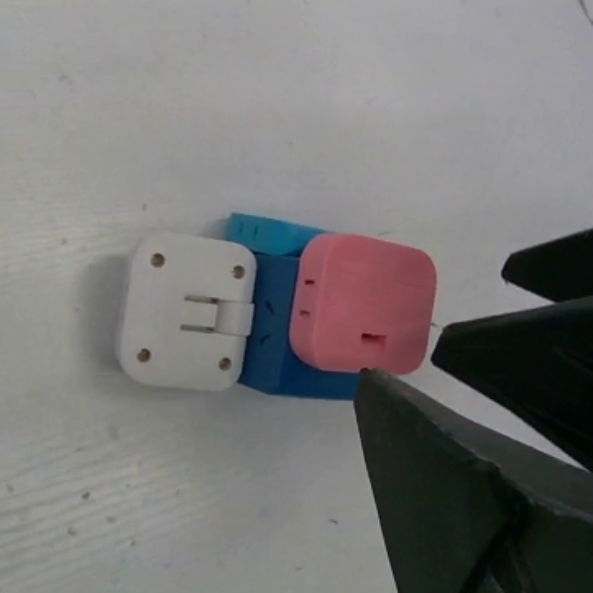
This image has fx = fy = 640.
If you cut out the white plug seen at (184, 327) and the blue socket block seen at (276, 372) and pasted them in a row reversing their left-to-right order, which would be leftmost, the white plug seen at (184, 327) or the blue socket block seen at (276, 372)? The blue socket block.
If the white plug seen at (184, 327) got shoved away from the blue socket block seen at (276, 372), would it move to the right from the camera's view? No.
